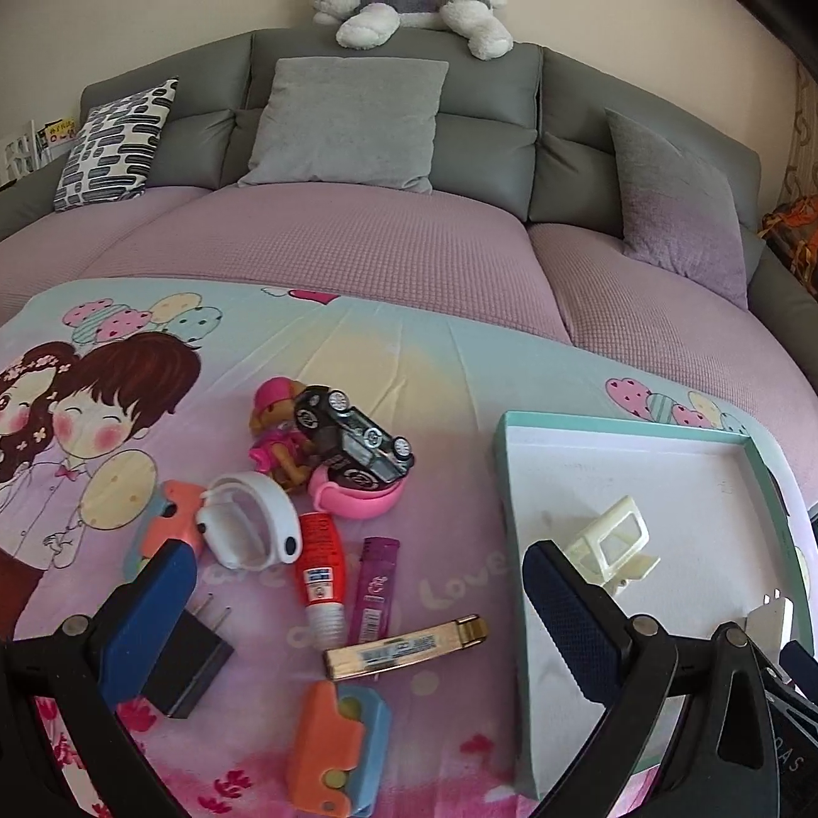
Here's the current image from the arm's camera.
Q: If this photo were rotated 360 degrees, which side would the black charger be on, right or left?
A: Left
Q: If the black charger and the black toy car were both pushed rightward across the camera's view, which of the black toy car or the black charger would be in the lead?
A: The black toy car
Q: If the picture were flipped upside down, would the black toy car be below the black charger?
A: Yes
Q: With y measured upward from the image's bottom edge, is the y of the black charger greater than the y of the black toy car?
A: No
